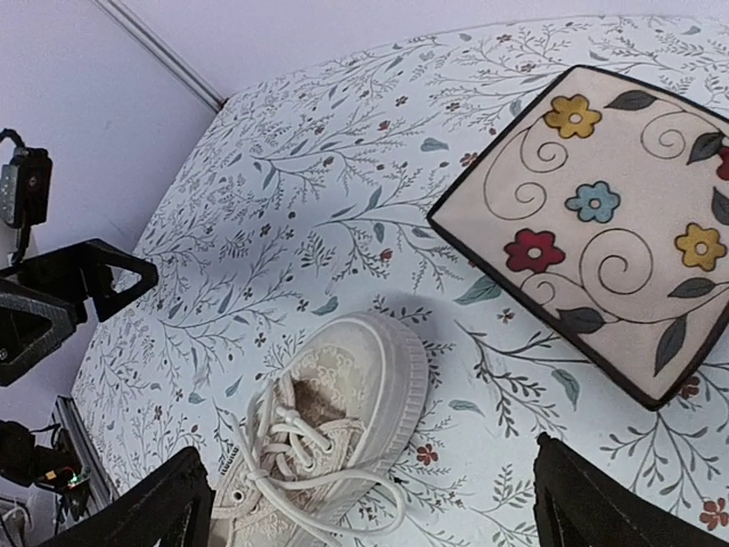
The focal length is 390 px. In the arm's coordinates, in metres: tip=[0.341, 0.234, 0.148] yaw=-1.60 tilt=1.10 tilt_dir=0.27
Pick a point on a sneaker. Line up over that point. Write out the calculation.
Sneaker: at (322, 435)
Going straight down, the gripper lands at: (495, 474)
Error right in the image ≈ -0.085 m
Error up in the image ≈ 0.029 m
Image right, in the arm's axes = (cos(yaw), sin(yaw)) = (cos(-1.60), sin(-1.60)) = (-0.029, -1.000)
Image up, in the arm's axes = (-sin(yaw), cos(yaw)) = (1.000, -0.029)
Move = error right × image right + error up × image up = -0.085 × (-0.029, -1.000) + 0.029 × (1.000, -0.029) = (0.031, 0.084) m
Target = tip + move = (0.341, 0.234) + (0.031, 0.084) = (0.372, 0.318) m
Distance to move = √(0.031² + 0.084²) = 0.090 m
Lined up to begin with (within 0.02 m)? 0.090 ≥ 0.02, so no
